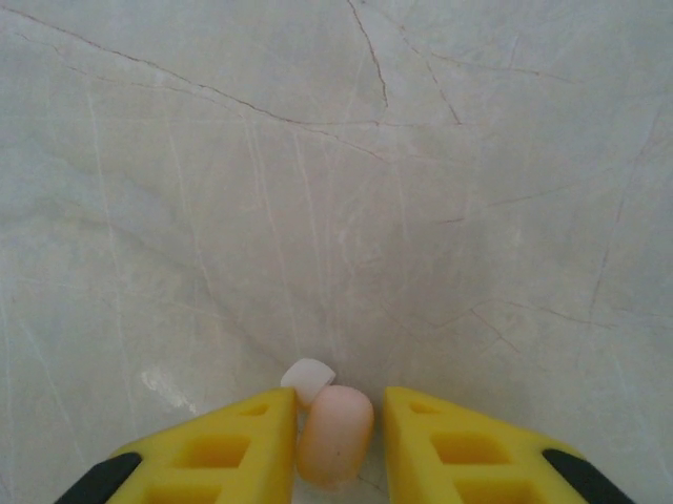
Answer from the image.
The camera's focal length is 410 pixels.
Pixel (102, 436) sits 11 cm from the camera.
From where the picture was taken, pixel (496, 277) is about 9 cm away.
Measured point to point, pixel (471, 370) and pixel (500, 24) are 8 cm apart.
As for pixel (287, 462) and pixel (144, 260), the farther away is pixel (144, 260).
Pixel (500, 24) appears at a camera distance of 9 cm.
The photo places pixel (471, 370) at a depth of 9 cm.
